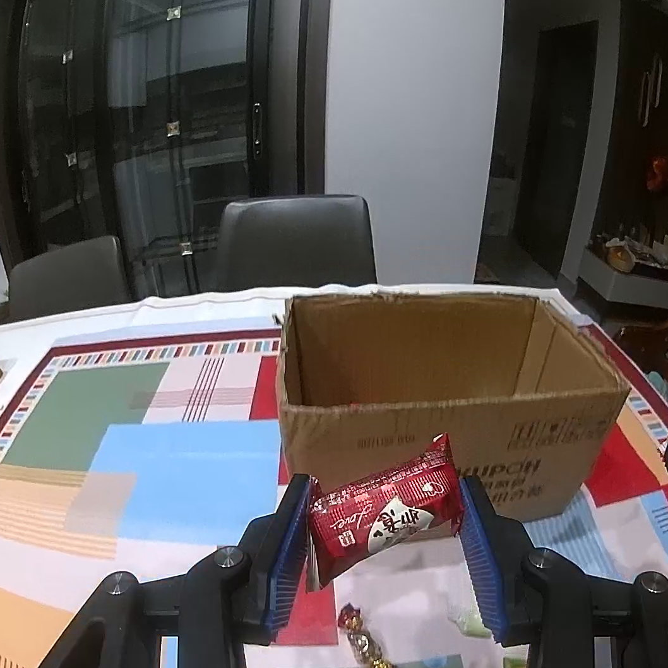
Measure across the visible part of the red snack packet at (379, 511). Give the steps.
Real span ≈ 4.6 cm
Edges: (311, 539), (458, 479)
Span in pixels = sqrt((458 - 311)^2 + (539 - 479)^2) = 159 px
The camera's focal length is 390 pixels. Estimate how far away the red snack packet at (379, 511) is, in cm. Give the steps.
Distance from the camera = focal length * real span / span in pixels = 390 * 4.6 / 159 = 11.3 cm
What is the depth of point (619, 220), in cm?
207.8
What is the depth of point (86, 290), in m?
0.655
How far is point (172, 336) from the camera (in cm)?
53.4
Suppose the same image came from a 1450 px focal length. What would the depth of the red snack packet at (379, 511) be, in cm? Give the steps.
Distance from the camera = focal length * real span / span in pixels = 1450 * 4.6 / 159 = 41.9 cm
